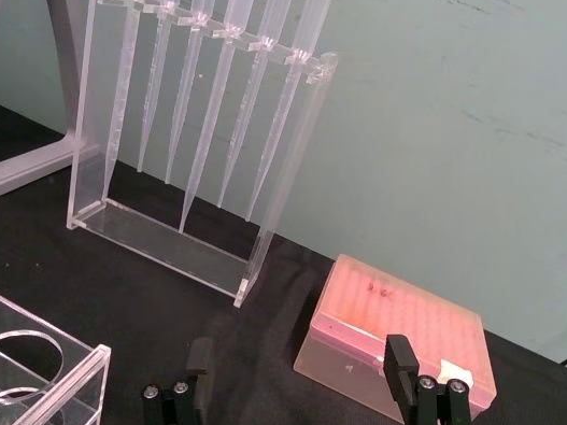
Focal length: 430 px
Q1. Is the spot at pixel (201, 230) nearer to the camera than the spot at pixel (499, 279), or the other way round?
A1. spot at pixel (201, 230)

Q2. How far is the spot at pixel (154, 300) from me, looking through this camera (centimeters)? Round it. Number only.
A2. 30

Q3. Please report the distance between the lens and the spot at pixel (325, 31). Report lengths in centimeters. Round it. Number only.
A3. 61

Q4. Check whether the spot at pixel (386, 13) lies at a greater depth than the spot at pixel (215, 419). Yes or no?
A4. yes

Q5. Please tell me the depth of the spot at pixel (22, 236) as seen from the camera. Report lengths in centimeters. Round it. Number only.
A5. 31

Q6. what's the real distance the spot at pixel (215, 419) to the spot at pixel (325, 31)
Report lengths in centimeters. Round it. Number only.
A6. 54

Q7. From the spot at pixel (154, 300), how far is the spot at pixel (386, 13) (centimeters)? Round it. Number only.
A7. 49

